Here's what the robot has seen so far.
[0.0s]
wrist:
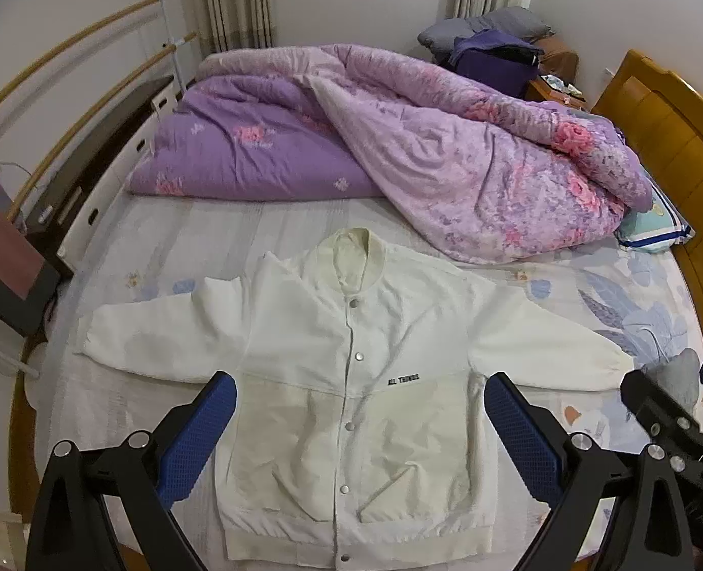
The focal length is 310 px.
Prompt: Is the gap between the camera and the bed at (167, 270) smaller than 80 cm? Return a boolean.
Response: True

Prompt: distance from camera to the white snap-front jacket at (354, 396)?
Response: 50.3 cm

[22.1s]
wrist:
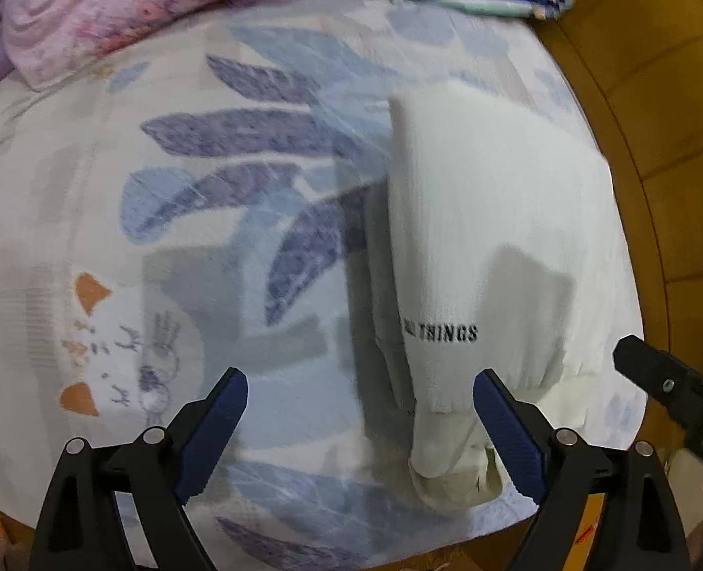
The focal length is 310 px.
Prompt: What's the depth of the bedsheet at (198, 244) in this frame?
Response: 26.7 cm

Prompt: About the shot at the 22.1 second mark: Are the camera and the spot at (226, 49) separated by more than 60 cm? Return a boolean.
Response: False

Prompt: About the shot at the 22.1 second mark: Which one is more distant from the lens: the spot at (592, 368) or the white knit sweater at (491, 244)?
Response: The spot at (592, 368)

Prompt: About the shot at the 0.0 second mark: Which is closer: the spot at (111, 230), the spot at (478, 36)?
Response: The spot at (111, 230)

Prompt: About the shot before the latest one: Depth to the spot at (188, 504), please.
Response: 39.3 cm

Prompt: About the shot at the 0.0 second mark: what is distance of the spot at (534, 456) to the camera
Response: 7.2 cm

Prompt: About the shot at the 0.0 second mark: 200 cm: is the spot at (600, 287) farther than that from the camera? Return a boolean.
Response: False

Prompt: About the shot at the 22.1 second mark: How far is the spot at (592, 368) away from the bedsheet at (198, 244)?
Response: 40.5 cm

